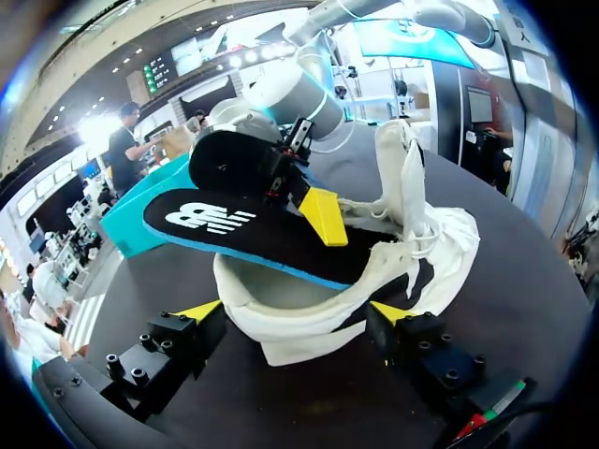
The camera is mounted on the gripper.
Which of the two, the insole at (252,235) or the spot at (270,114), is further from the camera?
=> The spot at (270,114)
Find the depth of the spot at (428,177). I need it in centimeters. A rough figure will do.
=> 36 cm
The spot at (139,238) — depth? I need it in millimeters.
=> 383 mm
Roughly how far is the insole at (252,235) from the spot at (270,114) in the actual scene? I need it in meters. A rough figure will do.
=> 0.20 m
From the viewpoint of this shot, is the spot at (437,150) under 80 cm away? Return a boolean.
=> False
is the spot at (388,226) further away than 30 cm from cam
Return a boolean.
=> False
